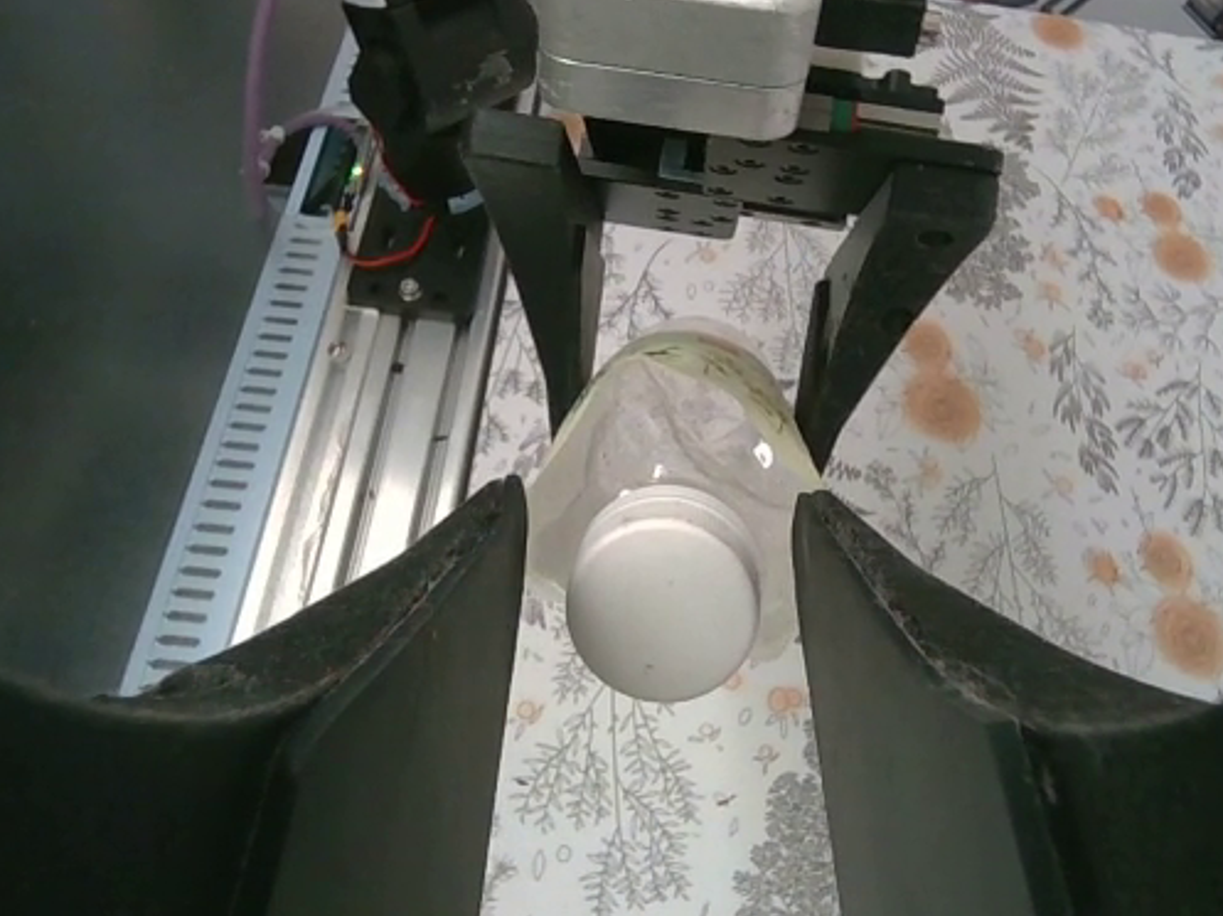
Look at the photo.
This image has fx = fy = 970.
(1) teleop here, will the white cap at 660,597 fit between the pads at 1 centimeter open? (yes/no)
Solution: no
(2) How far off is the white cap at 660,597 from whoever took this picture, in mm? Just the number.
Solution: 145
